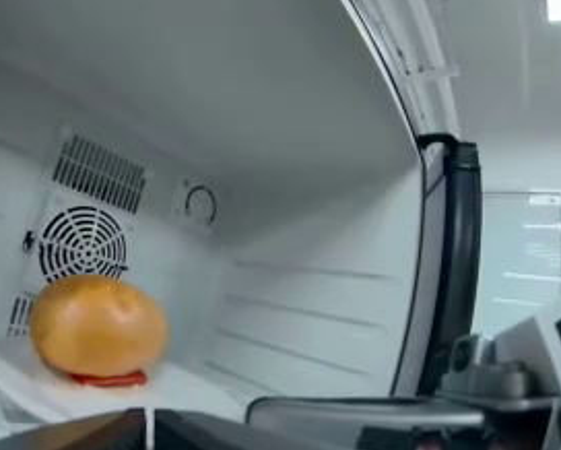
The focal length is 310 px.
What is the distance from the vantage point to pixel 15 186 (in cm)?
17.3

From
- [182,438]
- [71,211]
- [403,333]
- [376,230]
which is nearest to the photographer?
[182,438]

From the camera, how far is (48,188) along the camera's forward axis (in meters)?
0.20

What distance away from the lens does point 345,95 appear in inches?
8.81

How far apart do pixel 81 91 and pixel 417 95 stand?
2467 mm

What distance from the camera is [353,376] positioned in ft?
0.84

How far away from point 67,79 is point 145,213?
0.14 metres

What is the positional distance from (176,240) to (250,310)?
108mm

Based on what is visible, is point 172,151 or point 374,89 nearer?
point 374,89

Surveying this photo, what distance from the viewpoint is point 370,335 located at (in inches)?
10.41

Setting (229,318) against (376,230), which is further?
(229,318)

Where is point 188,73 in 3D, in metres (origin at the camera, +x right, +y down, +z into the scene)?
(-0.058, -0.109, 0.207)

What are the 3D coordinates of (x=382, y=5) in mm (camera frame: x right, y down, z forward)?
(633, -1176, 1638)

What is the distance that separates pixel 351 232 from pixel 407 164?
0.08 metres

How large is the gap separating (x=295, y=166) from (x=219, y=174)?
86 mm

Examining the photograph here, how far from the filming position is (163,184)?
29.6 cm

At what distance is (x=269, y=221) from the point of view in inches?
13.78

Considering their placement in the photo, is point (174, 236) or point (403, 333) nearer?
point (403, 333)

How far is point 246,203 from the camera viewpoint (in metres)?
0.37

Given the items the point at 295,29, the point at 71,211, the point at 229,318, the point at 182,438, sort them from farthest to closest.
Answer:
1. the point at 229,318
2. the point at 71,211
3. the point at 295,29
4. the point at 182,438

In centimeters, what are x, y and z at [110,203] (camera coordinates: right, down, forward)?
(-14.6, -2.2, 24.4)

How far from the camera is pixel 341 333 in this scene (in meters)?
0.28

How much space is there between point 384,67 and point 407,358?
0.701 ft
